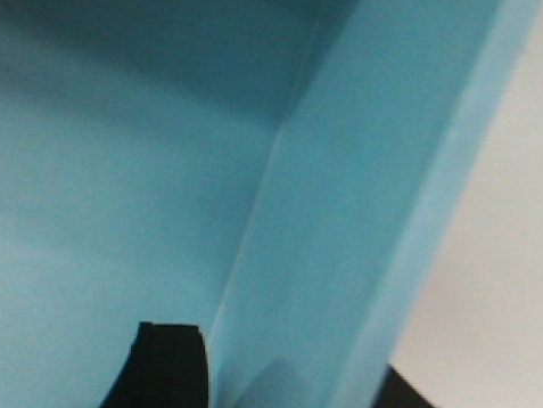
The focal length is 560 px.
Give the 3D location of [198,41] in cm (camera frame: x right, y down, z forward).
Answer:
(-2.0, -4.5, 15.6)

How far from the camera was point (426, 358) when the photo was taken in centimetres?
27.9

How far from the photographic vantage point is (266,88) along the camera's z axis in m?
0.158

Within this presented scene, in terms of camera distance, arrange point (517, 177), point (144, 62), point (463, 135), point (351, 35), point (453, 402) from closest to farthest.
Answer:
point (463, 135) → point (351, 35) → point (144, 62) → point (453, 402) → point (517, 177)

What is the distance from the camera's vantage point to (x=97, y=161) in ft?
0.519

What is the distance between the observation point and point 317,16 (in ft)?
0.504

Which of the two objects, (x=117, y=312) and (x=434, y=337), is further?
(x=434, y=337)

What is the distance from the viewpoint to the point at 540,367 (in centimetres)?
28.3

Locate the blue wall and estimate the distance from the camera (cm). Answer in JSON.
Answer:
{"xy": [369, 204], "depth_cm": 7.1}

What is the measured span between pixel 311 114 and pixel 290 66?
0.034 meters

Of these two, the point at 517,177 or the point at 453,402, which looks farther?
the point at 517,177

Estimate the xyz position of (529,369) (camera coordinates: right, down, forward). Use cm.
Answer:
(12.7, 8.2, 28.2)

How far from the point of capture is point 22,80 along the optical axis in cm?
15.3

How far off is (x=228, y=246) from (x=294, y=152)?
0.042 metres

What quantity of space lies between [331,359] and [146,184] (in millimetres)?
108

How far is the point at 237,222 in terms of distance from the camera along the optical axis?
161 mm

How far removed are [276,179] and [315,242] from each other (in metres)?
0.055

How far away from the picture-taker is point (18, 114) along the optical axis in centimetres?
15.5
